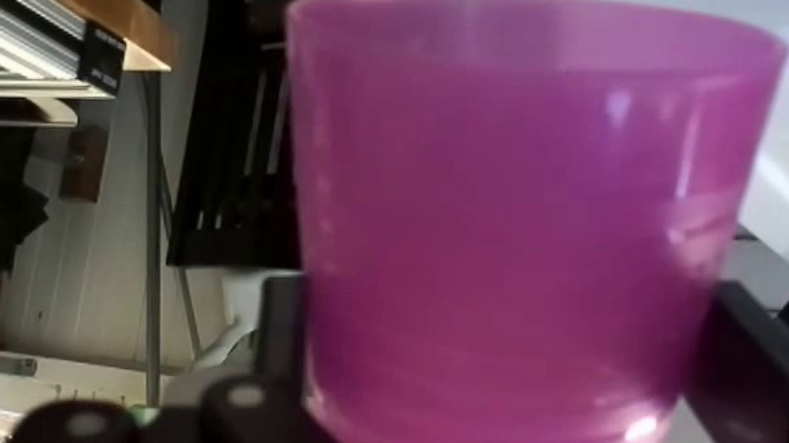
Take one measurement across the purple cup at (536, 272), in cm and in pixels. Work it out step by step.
Physical size ≈ 6.0 cm
Edge pixels: (301, 244), (710, 294)
Size in the image = √((710 - 301)² + (294 - 244)²) = 412 px
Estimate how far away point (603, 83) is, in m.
0.117
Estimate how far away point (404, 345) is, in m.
0.139
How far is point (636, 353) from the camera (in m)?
0.138
